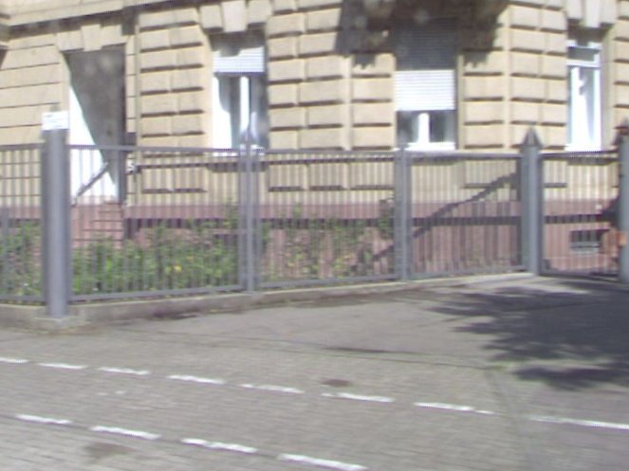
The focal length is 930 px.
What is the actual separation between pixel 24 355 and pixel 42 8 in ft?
34.8

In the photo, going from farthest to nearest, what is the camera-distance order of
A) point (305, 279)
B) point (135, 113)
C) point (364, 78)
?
point (135, 113) → point (364, 78) → point (305, 279)

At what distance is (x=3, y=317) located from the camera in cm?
1021

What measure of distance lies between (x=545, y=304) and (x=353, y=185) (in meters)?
3.94

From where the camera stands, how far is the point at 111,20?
1670 centimetres

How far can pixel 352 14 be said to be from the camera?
1470 cm

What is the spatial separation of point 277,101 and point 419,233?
3.04 meters

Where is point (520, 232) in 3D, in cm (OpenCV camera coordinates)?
(316, -6, 1516)

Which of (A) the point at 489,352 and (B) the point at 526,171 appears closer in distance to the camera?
(A) the point at 489,352

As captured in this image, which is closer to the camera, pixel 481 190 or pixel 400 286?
pixel 400 286

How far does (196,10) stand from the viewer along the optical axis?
620 inches

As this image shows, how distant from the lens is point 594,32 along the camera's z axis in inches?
654

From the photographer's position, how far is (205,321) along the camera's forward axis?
10.4m

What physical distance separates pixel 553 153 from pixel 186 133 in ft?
19.8

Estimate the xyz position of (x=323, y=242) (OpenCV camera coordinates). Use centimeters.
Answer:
(8, 9, 1266)

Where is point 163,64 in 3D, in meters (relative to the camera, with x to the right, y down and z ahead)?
(-2.65, -2.87, 16.06)

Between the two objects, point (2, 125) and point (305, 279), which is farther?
point (2, 125)

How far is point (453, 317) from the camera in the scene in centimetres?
1059

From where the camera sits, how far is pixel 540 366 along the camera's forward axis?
8.02 meters

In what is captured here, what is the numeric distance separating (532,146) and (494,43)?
5.51 ft

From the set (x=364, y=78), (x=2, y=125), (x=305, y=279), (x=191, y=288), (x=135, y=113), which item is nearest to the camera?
(x=305, y=279)

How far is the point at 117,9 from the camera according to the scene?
16456 millimetres

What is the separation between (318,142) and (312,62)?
1244 millimetres
